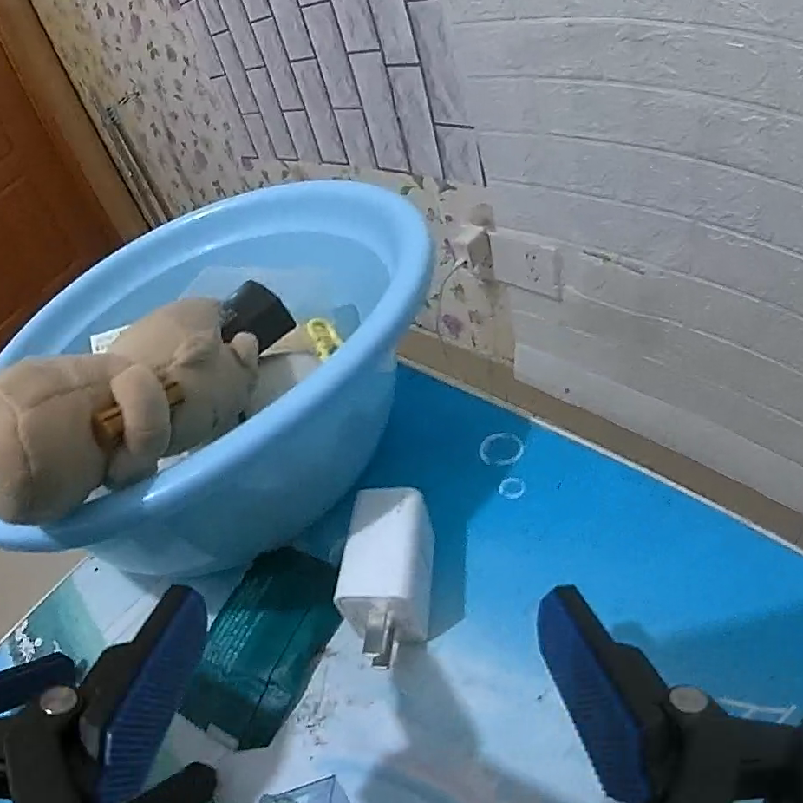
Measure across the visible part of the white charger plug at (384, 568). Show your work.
Real span ≈ 6.1 cm
Edge pixels: (378, 665), (389, 488)
Apparent span = √((389 − 378)² + (665 − 488)²) = 177 px
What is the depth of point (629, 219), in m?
0.538
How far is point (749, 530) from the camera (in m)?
0.172
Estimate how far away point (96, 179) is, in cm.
155.6
